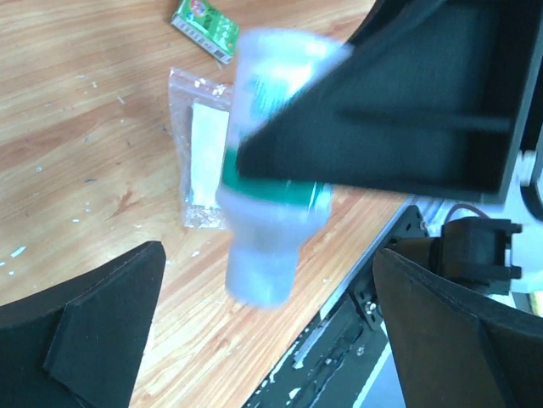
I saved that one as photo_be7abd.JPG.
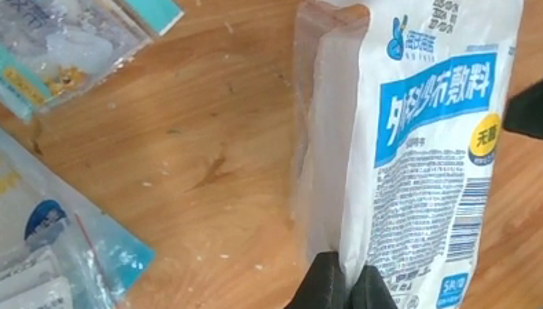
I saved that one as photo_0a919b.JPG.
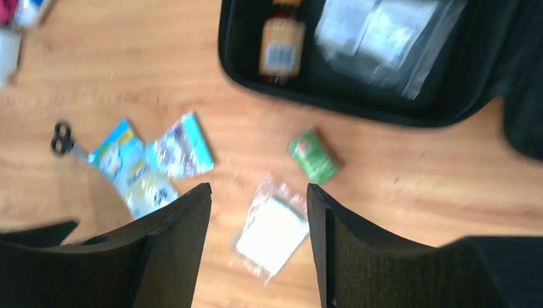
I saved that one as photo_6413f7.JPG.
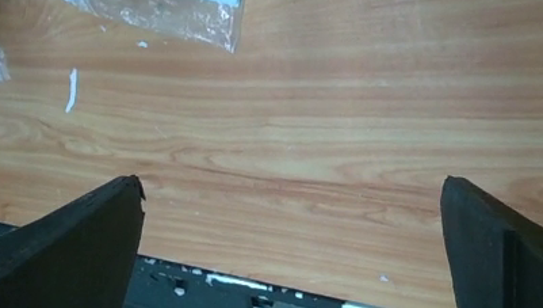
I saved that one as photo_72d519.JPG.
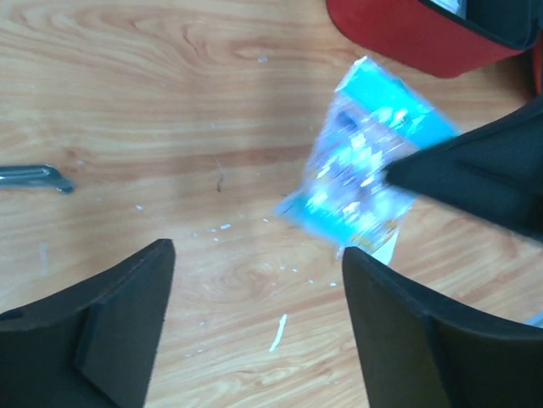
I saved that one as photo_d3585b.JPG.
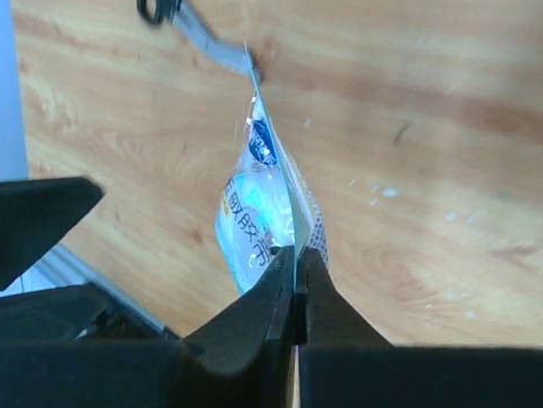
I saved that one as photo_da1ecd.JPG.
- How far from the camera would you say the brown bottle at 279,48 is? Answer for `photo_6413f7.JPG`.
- It's roughly 27.6 centimetres from the lens.
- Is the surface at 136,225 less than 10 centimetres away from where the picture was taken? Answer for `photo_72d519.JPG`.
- nope
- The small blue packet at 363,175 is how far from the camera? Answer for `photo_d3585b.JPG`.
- 19.8 centimetres or so.
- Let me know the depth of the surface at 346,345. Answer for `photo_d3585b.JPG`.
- Roughly 35.9 centimetres from the viewpoint.
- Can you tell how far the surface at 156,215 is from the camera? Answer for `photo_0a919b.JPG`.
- I'd say 29.8 centimetres.
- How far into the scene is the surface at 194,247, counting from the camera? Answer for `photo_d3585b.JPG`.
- The depth is 28.6 centimetres.
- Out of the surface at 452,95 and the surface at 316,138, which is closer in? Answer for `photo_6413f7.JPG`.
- The surface at 452,95 is closer to the camera.
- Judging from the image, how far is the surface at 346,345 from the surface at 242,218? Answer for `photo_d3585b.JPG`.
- I'd say 16.8 centimetres.
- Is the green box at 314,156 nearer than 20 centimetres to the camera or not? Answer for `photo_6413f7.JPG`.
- nope
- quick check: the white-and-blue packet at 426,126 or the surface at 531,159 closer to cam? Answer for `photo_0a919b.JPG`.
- Pretty sure it's the white-and-blue packet at 426,126.
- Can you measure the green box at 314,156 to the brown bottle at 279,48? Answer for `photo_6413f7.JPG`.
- Roughly 12.1 centimetres in a straight line.
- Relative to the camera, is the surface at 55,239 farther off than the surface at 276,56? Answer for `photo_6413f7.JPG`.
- yep
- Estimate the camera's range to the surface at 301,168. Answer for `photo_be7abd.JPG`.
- I'd estimate 11.5 centimetres.
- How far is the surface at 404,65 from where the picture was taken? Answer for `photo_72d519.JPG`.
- Maybe 22.2 centimetres.
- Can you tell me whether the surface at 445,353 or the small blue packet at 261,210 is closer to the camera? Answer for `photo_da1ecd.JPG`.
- Pretty sure it's the surface at 445,353.
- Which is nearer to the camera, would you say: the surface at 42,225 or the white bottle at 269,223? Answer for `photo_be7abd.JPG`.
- Pretty sure it's the white bottle at 269,223.
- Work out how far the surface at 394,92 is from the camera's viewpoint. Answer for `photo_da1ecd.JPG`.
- I'd estimate 25.9 centimetres.
